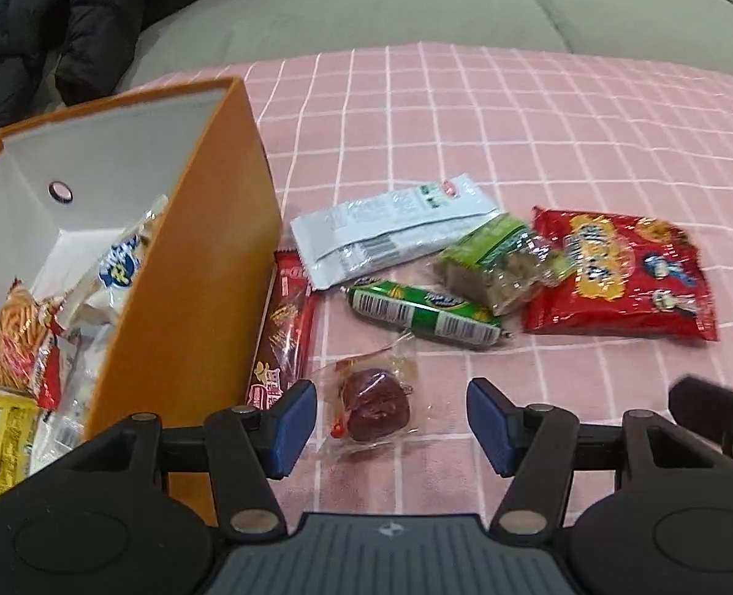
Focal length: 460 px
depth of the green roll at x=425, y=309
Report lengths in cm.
23.5 cm, roughly.
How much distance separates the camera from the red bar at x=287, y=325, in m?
Somewhere near 0.244 m.
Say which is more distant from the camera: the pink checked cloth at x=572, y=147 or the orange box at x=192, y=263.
The pink checked cloth is deeper.
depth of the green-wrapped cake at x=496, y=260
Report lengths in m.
Somewhere near 0.227 m.
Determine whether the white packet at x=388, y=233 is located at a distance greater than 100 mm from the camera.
yes
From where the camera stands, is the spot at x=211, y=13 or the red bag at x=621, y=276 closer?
the red bag at x=621, y=276
